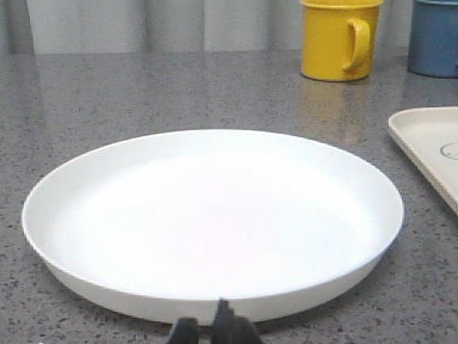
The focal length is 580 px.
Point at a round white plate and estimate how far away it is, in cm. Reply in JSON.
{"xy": [165, 225], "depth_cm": 30.7}
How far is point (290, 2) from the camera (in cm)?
68.8
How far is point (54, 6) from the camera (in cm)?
67.0
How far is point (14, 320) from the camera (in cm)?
24.0
